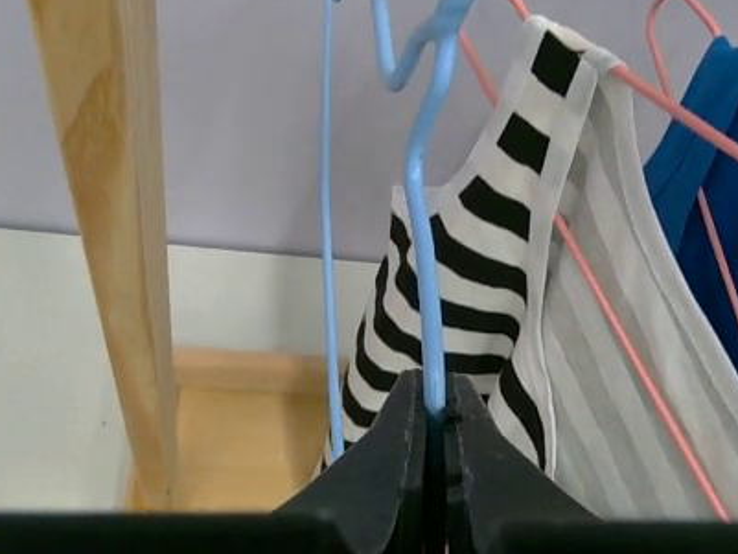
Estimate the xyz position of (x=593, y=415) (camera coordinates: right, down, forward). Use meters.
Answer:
(0.115, 0.071, 0.355)

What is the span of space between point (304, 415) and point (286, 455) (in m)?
0.041

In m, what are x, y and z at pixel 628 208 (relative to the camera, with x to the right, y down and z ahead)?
(0.113, -0.030, 0.301)

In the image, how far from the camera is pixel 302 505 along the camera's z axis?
81mm

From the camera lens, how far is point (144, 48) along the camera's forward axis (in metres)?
0.182

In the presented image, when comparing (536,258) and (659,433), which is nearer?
(659,433)

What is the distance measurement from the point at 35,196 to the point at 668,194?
0.538 meters

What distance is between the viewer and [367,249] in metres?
0.746

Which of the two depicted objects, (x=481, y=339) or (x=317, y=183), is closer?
(x=481, y=339)

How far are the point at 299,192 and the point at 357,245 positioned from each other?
100mm

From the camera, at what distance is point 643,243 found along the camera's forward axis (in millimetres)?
298

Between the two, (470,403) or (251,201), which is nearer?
(470,403)

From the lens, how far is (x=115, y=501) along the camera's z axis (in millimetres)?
580

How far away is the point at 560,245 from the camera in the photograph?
0.343m

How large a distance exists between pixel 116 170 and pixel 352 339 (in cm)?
52.6

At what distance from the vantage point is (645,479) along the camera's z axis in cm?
33.1

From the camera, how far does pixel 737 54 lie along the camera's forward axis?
325 millimetres

